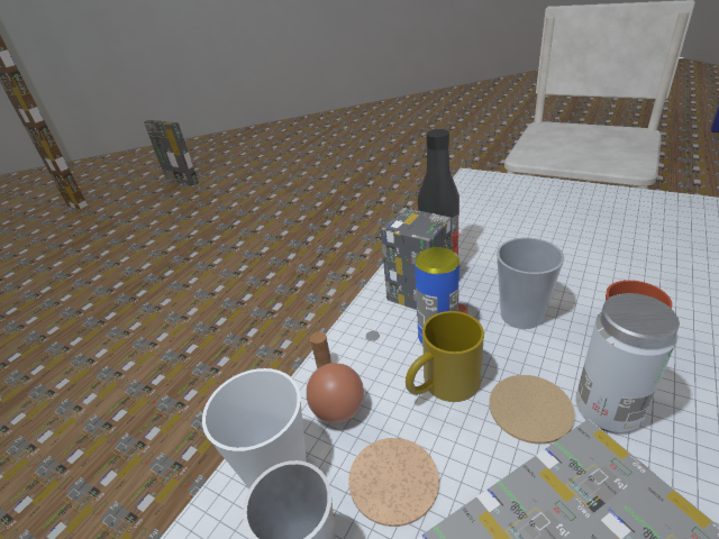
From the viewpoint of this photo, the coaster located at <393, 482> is 46.2 cm away.
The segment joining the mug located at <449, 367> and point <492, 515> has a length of 14.7 cm.
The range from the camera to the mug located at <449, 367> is 50.2 cm.
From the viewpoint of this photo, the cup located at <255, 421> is 48.7 cm away.
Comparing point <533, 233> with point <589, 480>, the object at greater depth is point <533, 233>.
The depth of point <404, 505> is 44.2 cm.
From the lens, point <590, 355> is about 46.2 cm away.
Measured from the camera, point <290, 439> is 41.4 cm away.
